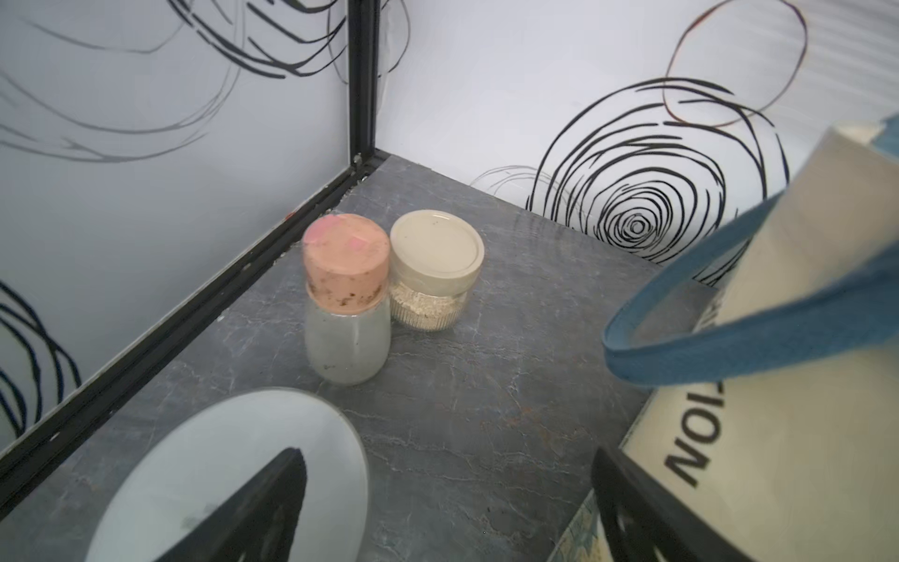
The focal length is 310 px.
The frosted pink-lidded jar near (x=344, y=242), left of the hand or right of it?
Left, judging by the image.
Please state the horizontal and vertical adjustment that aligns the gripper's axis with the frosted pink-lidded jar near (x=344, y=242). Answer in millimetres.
It's 57 millimetres left and 28 millimetres up.
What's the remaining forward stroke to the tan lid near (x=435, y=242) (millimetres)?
182 millimetres or so.
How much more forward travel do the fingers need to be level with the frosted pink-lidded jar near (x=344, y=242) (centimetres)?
About 10.5 centimetres along the axis.
